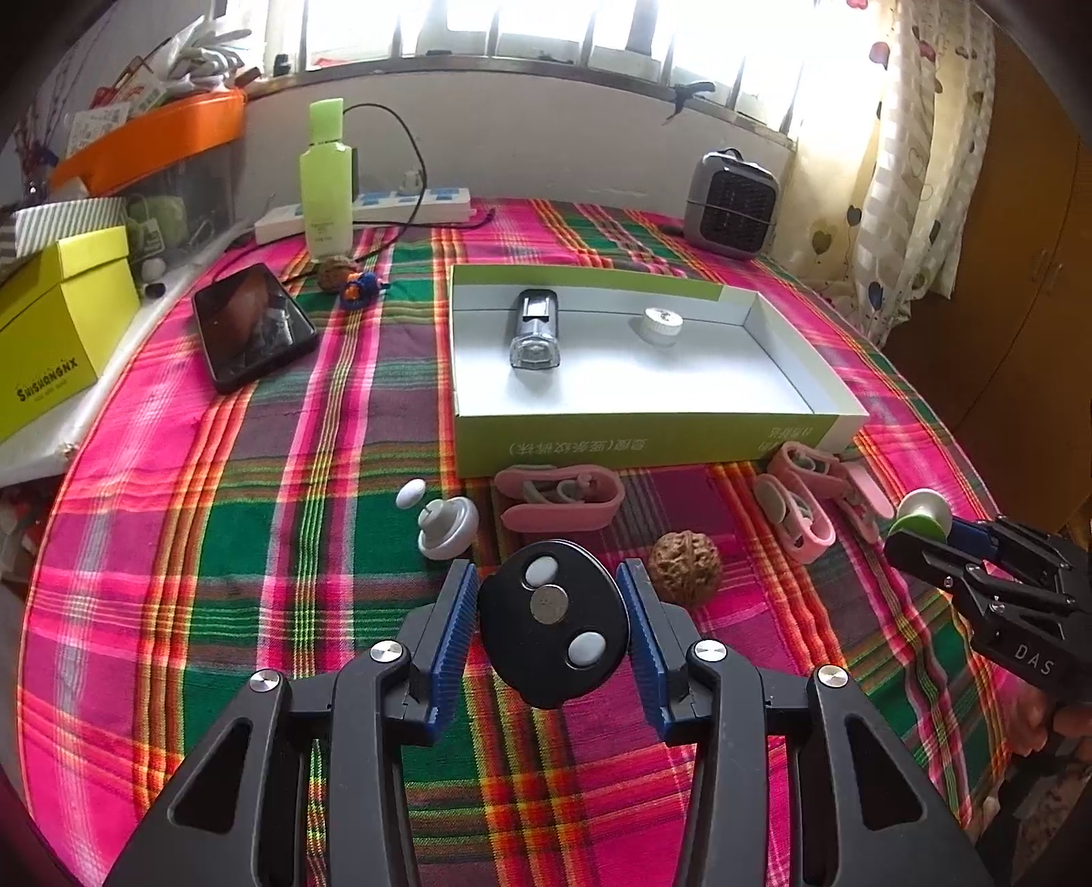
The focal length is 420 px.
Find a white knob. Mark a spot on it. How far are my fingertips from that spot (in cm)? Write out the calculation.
Where the fingertips would meet: pixel (545, 573), depth ≈ 13.1 cm
White knob: pixel (446, 527), depth ≈ 14.1 cm
Ahead = object depth - fingertip depth = 14.1 - 13.1 = 1.0 cm
Right of the fingertips ≈ -3.4 cm
Down from the fingertips ≈ -1.3 cm
Distance = √(ahead² + right² + down²) = √(1.0² + (-3.4)² + (-1.3)²) = 3.8 cm
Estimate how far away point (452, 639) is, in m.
0.086
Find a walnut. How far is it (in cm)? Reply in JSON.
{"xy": [684, 568], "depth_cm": 13.9}
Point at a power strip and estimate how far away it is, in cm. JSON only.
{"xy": [382, 209], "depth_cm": 36.3}
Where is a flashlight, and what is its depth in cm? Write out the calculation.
Pixel: (534, 327)
Edges: (515, 329), (558, 329)
Size in pixels = 558 - 515 = 43 px
Real size ≈ 2.4 cm
Distance from the camera = focal length × real size / size in pixels = 420 × 2.4 / 43 = 23.4 cm
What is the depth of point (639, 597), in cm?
9.5
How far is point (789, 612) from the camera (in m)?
0.153
